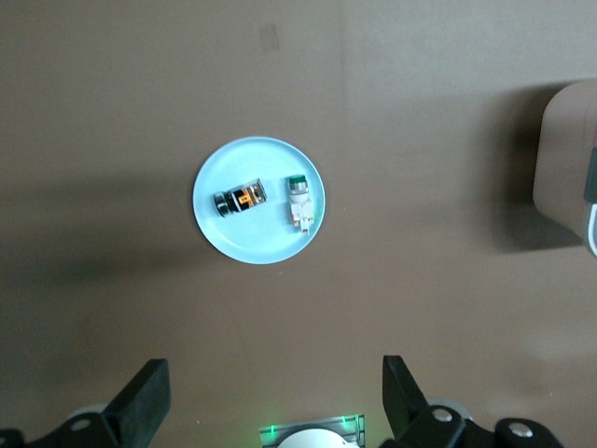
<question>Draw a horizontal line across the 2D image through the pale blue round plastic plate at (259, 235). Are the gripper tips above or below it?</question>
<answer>The gripper tips appear below the pale blue round plastic plate at (259, 235) in the 2D image.</answer>
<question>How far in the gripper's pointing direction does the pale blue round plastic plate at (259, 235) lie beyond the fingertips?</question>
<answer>Approximately 382 mm.</answer>
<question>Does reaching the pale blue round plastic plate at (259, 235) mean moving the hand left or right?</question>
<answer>The pale blue round plastic plate at (259, 235)? left.</answer>
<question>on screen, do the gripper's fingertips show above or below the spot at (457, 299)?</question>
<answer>The gripper's fingertips appear below the spot at (457, 299) in the image.</answer>
